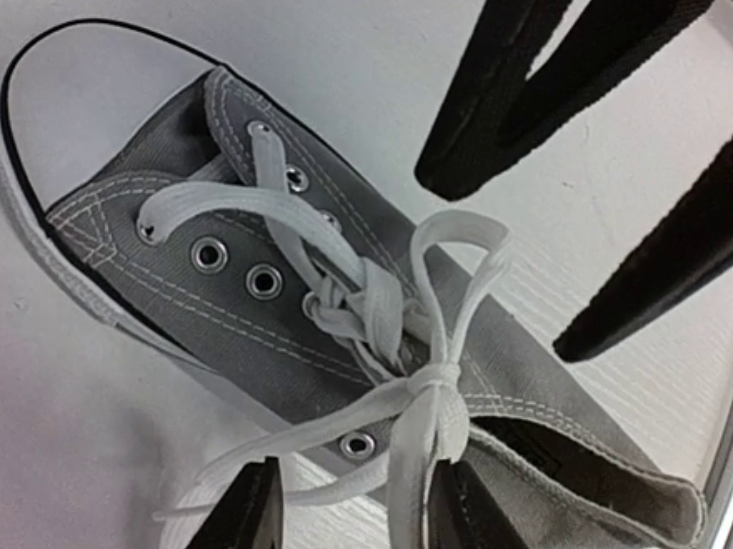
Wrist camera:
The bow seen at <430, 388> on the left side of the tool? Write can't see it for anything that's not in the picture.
no
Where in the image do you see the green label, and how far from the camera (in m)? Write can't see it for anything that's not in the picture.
can't see it
